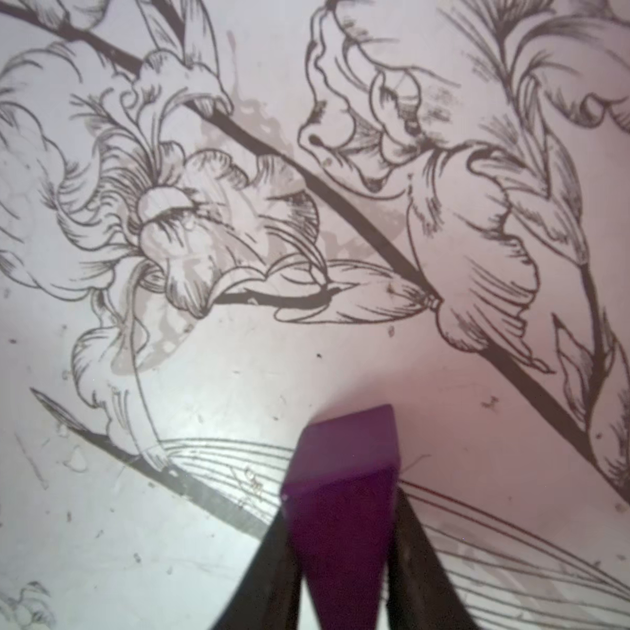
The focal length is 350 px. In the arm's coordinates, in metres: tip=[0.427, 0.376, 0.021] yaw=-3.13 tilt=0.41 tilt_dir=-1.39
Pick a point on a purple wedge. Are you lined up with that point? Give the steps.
Purple wedge: pixel (345, 458)
Spot straight below the gripper: (346, 510)
Offset right in the picture: about 0.001 m
Offset up in the picture: about 0.021 m
Picture right, in the arm's axes = (cos(yaw), sin(yaw)) = (cos(-3.13), sin(-3.13)) = (-1.000, -0.012)
Picture up, in the arm's axes = (-sin(yaw), cos(yaw)) = (0.012, -1.000)
Move = offset right * picture right + offset up * picture up = 0.001 * (-1.000, -0.012) + 0.021 * (0.012, -1.000) = (-0.001, -0.021) m
Goal = tip + move = (0.427, 0.376) + (-0.001, -0.021) = (0.426, 0.355) m
Length of the move = sqrt((-0.001)^2 + (-0.021)^2) = 0.021 m
Lined up (within 0.02 m)? 0.021 >= 0.02, so no
